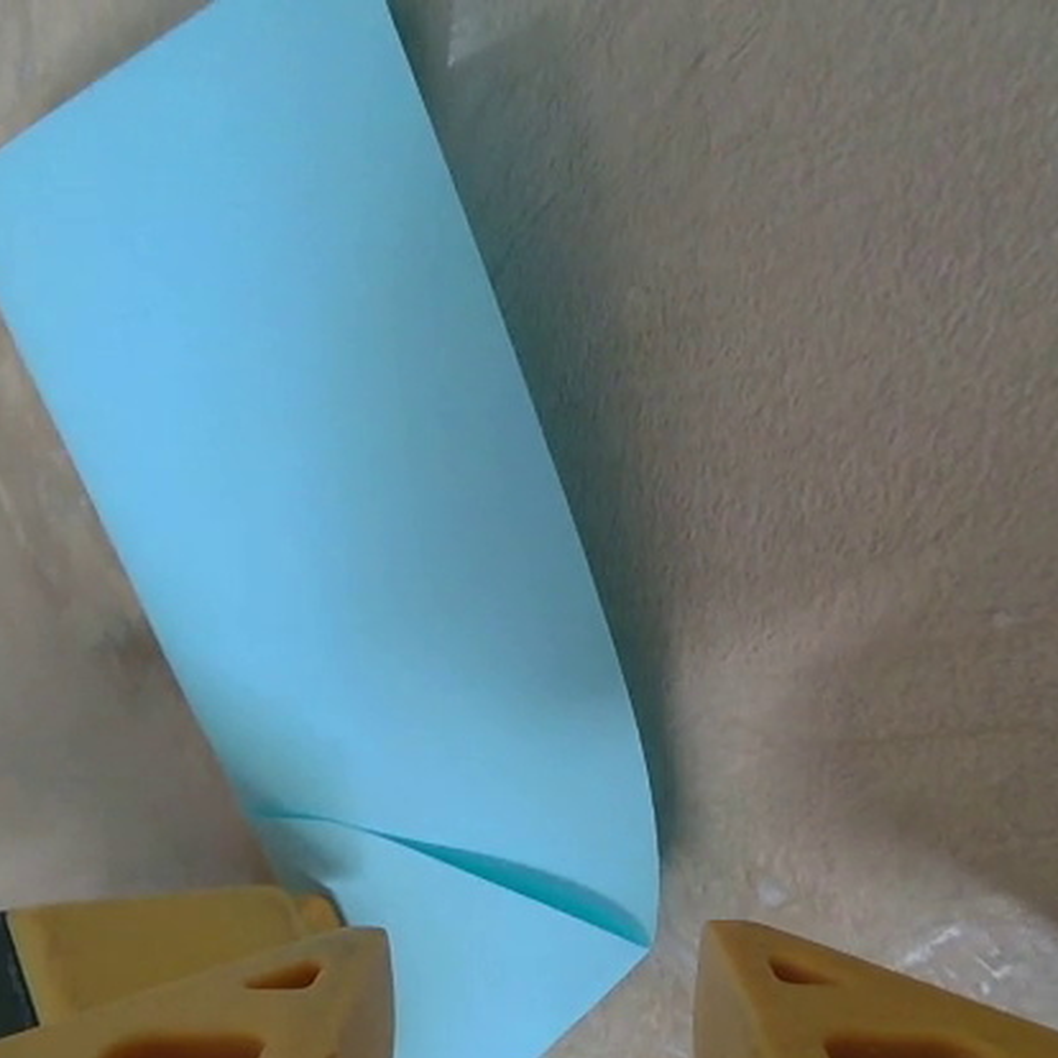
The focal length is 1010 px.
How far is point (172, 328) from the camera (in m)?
0.136
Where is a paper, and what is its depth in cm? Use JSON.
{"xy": [226, 254], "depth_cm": 12.5}
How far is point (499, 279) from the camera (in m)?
0.105
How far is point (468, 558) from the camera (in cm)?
12.0
